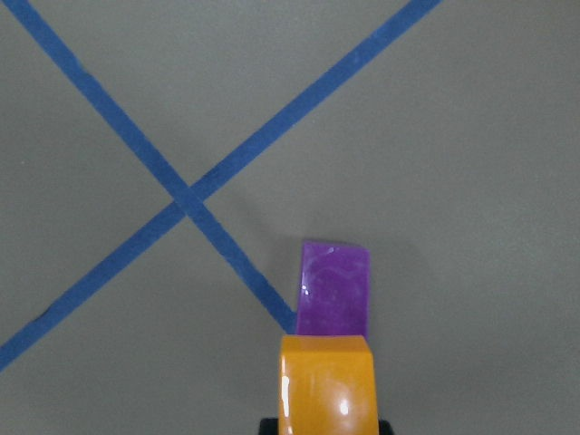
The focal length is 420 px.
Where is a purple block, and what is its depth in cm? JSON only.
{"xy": [333, 290], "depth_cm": 18.8}
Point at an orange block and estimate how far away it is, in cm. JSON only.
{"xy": [326, 380], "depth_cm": 13.9}
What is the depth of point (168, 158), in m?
0.21
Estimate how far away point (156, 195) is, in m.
0.21
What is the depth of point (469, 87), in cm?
20.7
